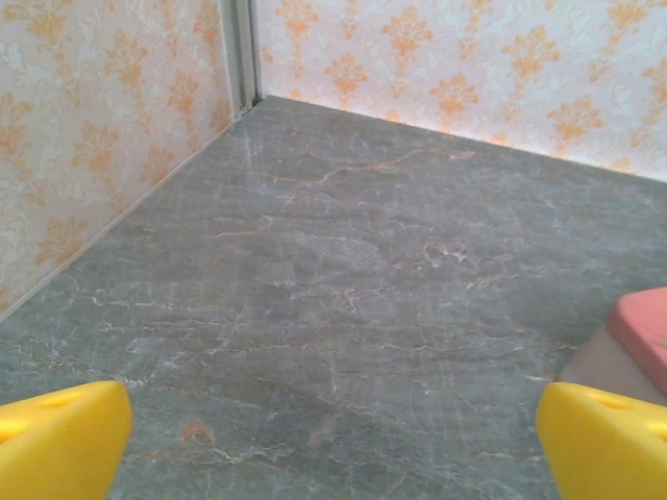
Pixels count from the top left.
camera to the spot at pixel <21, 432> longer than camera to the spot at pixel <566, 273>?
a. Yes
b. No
b

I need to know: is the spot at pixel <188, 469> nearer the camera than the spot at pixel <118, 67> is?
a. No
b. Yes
b

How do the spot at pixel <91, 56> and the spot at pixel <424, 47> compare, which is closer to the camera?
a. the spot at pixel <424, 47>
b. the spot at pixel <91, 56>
b

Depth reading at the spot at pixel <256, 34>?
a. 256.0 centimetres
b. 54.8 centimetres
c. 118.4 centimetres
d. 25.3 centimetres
b

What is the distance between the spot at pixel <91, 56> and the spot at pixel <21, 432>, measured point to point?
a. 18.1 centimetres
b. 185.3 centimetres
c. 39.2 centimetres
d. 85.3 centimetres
c

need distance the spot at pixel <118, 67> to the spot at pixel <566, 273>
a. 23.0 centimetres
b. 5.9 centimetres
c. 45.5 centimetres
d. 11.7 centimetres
c

